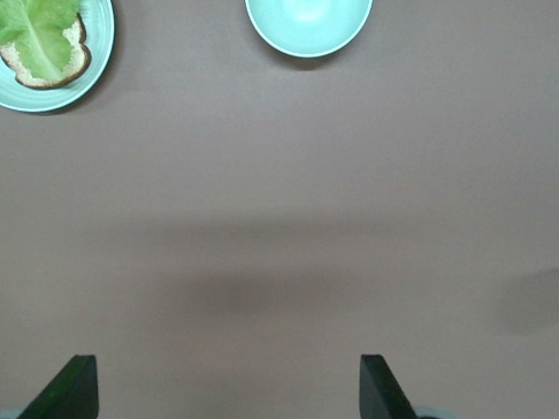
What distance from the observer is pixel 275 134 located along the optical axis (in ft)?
1.780

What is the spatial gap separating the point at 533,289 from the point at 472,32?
0.332 meters

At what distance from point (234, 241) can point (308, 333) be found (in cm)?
15.7

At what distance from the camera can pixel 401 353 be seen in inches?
23.61

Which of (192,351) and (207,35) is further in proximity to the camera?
(192,351)

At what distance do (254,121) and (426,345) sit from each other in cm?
36.7

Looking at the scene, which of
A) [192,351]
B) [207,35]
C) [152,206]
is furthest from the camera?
[192,351]

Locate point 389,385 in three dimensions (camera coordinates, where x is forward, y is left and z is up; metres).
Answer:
(0.130, -0.031, -0.050)

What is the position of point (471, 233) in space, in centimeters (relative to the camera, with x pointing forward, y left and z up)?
(57.3, -24.1, -2.9)

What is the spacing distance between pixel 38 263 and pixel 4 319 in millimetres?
94

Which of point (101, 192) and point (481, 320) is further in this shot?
point (481, 320)

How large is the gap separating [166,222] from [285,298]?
181 millimetres

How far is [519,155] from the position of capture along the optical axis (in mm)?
558

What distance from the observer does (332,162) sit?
1.809 ft

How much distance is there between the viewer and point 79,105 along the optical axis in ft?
1.732

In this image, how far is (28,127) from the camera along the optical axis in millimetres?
530

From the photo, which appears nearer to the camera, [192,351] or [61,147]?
[61,147]

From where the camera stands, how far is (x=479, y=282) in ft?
1.921

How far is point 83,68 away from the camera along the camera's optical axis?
506mm

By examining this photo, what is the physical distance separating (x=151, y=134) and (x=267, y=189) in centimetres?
15.8

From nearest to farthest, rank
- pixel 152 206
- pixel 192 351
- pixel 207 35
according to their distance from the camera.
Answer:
pixel 207 35 < pixel 152 206 < pixel 192 351

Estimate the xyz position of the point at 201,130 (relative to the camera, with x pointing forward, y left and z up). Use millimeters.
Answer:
(539, 95, 96)

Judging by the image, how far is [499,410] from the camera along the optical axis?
619 millimetres
